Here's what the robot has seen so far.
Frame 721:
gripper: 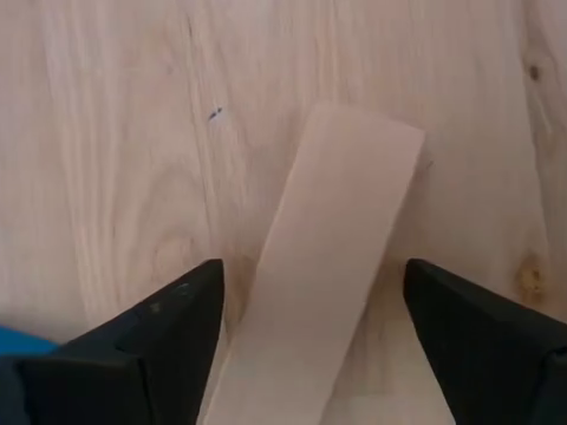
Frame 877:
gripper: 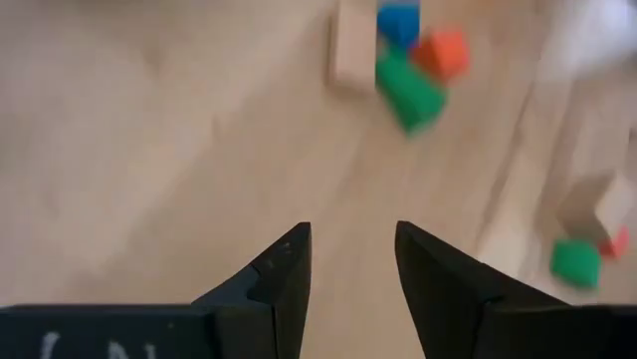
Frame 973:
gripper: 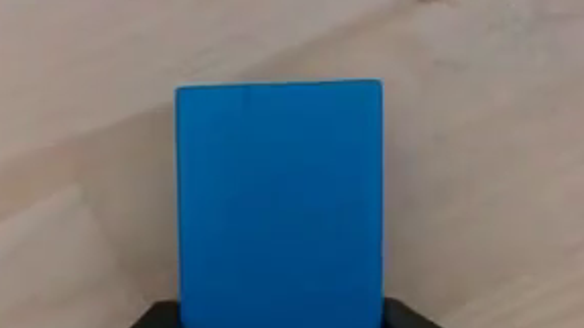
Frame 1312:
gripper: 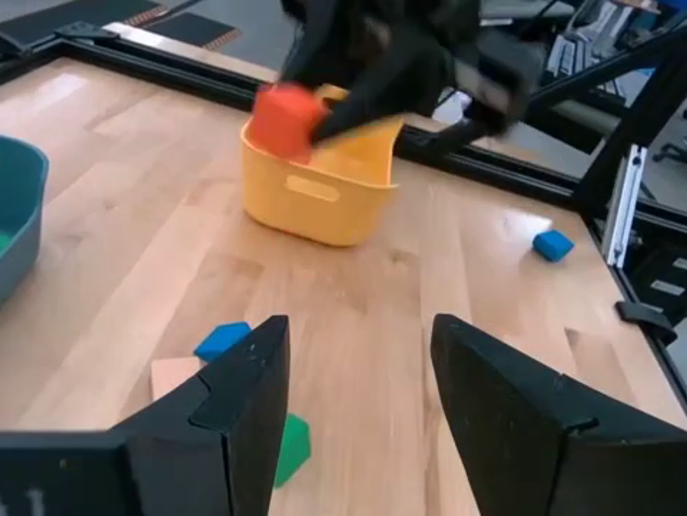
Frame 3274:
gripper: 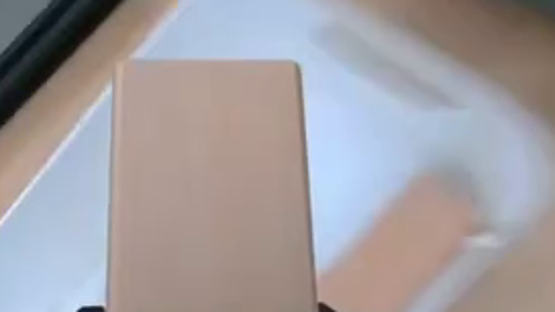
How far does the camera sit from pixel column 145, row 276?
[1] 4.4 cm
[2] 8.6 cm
[2] 8.6 cm
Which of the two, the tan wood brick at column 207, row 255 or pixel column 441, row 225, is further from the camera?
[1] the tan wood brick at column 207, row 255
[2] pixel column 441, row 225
[2] pixel column 441, row 225
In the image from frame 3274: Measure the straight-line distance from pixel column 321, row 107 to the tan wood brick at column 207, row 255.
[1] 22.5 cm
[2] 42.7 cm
[1] 22.5 cm
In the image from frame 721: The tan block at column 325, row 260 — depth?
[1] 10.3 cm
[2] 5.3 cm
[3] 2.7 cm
[1] 10.3 cm
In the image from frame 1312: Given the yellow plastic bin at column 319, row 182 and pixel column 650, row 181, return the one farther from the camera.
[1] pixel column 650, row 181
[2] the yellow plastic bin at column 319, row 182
[1] pixel column 650, row 181
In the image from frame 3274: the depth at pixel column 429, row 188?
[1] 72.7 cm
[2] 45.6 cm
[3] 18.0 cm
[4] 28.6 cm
[4] 28.6 cm
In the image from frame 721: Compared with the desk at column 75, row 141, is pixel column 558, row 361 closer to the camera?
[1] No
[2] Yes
[2] Yes
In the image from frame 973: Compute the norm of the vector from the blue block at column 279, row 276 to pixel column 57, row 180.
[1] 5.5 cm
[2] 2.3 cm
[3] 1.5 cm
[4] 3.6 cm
[4] 3.6 cm
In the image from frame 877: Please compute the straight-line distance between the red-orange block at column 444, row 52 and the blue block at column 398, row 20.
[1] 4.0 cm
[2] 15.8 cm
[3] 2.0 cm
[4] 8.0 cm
[1] 4.0 cm
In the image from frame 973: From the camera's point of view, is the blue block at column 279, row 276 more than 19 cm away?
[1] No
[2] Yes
[1] No
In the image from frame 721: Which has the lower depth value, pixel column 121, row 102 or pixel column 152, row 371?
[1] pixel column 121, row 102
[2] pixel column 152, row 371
[2] pixel column 152, row 371
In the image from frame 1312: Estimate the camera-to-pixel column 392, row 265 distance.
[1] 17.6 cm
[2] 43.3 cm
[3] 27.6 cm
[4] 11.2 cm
[2] 43.3 cm
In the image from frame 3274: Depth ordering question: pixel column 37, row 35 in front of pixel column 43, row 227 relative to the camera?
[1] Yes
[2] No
[2] No
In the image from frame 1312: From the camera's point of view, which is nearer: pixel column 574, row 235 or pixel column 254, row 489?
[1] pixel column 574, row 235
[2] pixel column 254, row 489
[2] pixel column 254, row 489
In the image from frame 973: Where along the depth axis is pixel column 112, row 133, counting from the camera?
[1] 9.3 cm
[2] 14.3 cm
[1] 9.3 cm
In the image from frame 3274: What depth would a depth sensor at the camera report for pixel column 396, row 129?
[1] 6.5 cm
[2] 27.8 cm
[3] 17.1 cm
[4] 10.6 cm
[2] 27.8 cm
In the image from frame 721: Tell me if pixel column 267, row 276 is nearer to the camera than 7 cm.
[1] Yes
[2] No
[2] No
